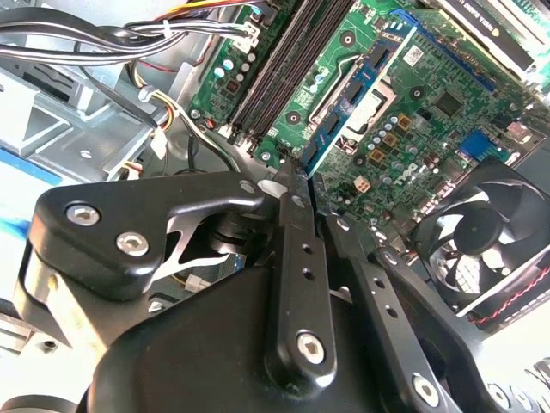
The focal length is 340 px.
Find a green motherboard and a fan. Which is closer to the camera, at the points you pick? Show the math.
Green motherboard: at (443, 109), depth ≈ 29.1 cm
Fan: at (490, 228), depth ≈ 23.2 cm
Comparison: 23.2 < 29.1
Closer to the camera: fan
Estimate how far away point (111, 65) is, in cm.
22.4
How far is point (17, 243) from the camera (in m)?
0.174
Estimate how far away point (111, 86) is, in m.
0.235
